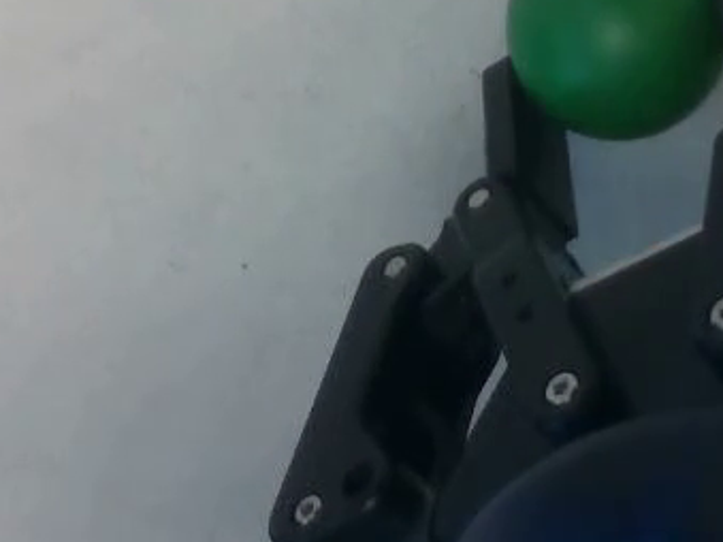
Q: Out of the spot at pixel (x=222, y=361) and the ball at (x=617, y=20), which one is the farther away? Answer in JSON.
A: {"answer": "spot at pixel (x=222, y=361)"}
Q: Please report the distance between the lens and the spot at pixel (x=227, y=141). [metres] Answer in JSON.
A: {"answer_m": 0.310}
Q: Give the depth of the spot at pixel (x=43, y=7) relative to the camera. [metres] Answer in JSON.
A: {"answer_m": 0.295}
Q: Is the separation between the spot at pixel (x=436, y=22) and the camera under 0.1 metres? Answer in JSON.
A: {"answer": false}
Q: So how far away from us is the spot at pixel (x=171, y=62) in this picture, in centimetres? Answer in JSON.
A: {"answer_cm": 29.8}
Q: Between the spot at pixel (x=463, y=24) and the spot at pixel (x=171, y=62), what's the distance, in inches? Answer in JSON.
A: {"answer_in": 2.7}
